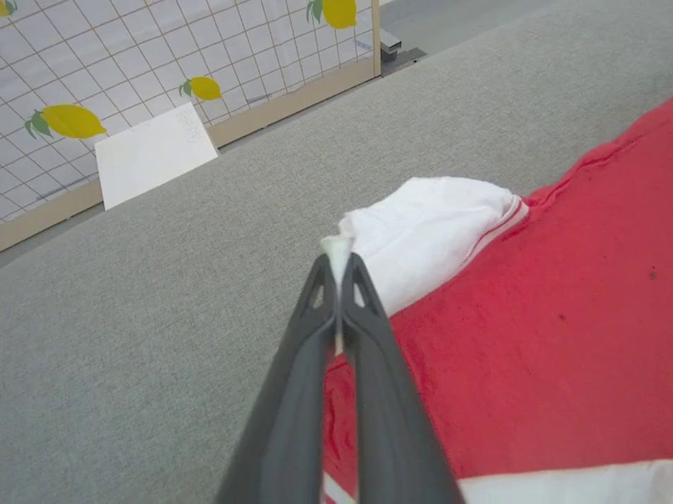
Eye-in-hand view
Distance of the white sheet at x=155, y=150 from camera < 500mm? nope
From the camera, how far is the spot at pixel x=498, y=121? 279mm
Checking: how far is the lemon-patterned grid panel at x=53, y=91 from my camera right now? 579mm
In terms of distance from the camera, by what margin does the spot at pixel x=51, y=286 exceed the spot at pixel x=147, y=374? 53mm
